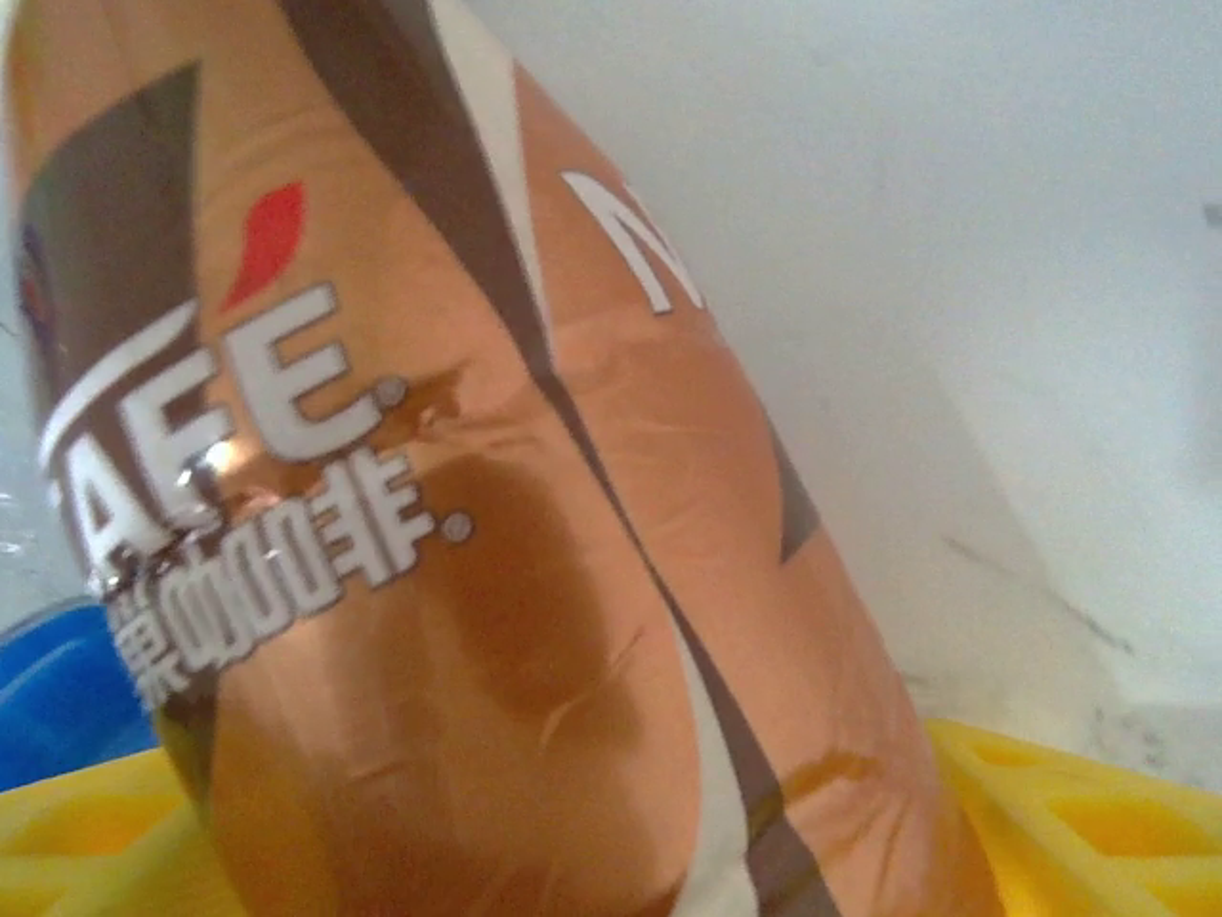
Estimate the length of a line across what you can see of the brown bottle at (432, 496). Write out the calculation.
Real size ≈ 5.4 cm
Edges: (119, 649), (730, 351)
Apparent size = √((730 − 119)² + (649 − 351)²) = 680 px
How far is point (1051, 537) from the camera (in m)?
0.09
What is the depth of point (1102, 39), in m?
0.08
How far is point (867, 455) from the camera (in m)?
0.09
